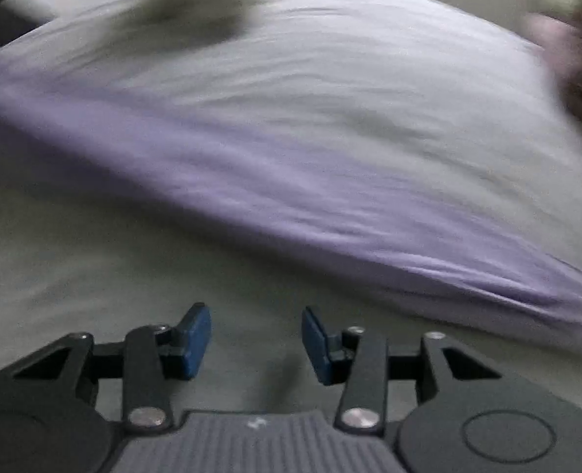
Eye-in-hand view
Is it more than 40 cm from the camera to pixel 110,239? Yes or no? No
Estimate depth: pixel 465,329. Use centimetres. Just the number. 18.7
Which is further into the scene, pixel 156,55 or pixel 337,395? pixel 156,55
Can you tell how far pixel 318,114 is from the camera, in centimetres? Just the number. 32.9
